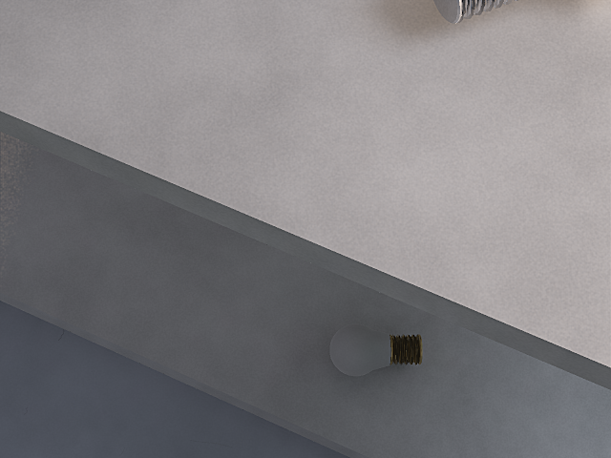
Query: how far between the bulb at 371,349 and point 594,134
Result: About 19.4 cm
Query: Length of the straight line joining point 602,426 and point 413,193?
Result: About 23.4 cm
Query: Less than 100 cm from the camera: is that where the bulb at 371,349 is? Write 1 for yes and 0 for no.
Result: 1
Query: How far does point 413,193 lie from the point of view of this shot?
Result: About 31.4 cm
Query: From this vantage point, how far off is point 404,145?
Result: About 32.0 cm
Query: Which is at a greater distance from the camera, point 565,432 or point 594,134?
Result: Point 565,432
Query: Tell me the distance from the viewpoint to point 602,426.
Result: About 50.1 cm
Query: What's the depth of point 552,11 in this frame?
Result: About 33.9 cm
